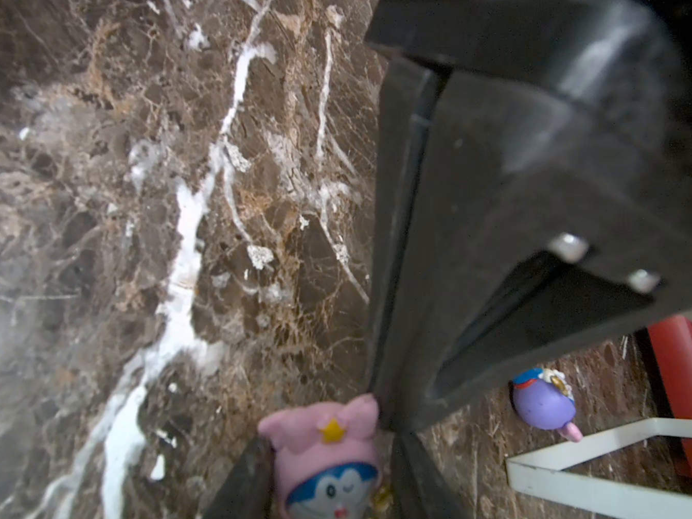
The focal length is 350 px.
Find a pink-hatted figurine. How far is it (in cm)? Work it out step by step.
Position in the image: (326, 461)
Edge pixels: (275, 492), (380, 478)
Span in the image = √((380 − 275)² + (492 − 478)²) = 106 px
Actual span ≈ 2.7 cm
Depth = focal length × actual span / span in the image = 350 × 2.7 / 106 = 8.9 cm
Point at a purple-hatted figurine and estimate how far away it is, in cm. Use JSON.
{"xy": [543, 393], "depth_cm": 17.4}
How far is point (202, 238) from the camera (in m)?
0.126
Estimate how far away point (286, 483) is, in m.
0.087
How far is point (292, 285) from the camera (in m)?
0.141
